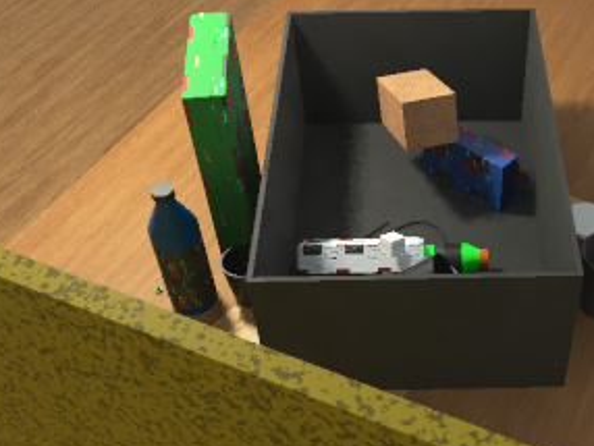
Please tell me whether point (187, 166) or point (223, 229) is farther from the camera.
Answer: point (187, 166)
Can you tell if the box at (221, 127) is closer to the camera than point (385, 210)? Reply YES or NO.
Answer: YES
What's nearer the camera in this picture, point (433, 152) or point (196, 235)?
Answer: point (196, 235)
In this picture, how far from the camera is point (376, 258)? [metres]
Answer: ~1.29 m
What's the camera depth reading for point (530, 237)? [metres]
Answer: ~1.39 m
